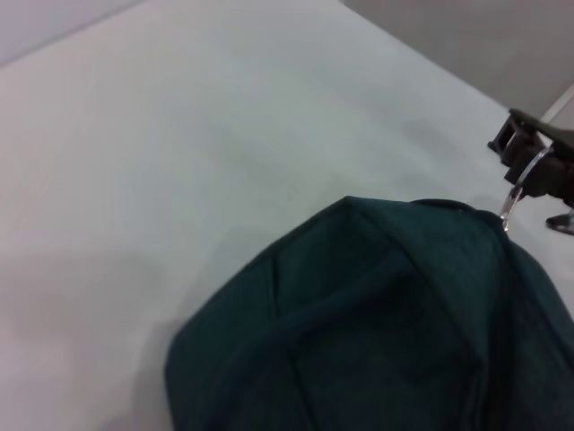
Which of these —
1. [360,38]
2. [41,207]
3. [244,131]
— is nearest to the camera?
[41,207]

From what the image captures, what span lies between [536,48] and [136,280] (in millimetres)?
1521

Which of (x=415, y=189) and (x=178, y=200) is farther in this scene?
(x=415, y=189)

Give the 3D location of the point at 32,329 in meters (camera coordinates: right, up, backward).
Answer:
(-0.149, -0.067, -0.331)

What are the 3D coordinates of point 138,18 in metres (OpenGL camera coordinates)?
(-0.147, 0.206, -0.568)

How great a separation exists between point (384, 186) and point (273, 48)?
0.714ft

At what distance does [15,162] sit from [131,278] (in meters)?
0.122

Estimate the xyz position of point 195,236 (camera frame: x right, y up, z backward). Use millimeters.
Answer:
(-67, -14, -423)

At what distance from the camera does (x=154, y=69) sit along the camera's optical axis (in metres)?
0.529

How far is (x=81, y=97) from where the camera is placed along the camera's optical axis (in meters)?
0.465

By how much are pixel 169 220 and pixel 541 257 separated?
0.407m

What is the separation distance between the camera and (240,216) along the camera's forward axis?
0.456m

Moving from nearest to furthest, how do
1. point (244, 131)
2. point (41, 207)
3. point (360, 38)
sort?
1. point (41, 207)
2. point (244, 131)
3. point (360, 38)

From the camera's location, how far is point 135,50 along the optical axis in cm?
53.4

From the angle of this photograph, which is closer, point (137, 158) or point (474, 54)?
point (137, 158)

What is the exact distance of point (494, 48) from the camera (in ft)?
5.241

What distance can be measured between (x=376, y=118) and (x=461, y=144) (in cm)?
12.3

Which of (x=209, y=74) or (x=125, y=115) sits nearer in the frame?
(x=125, y=115)

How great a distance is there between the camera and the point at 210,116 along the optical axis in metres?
0.521

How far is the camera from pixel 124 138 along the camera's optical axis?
0.457 m

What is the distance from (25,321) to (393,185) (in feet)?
1.223

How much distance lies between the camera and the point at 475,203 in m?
0.610

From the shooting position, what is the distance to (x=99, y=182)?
41.8cm
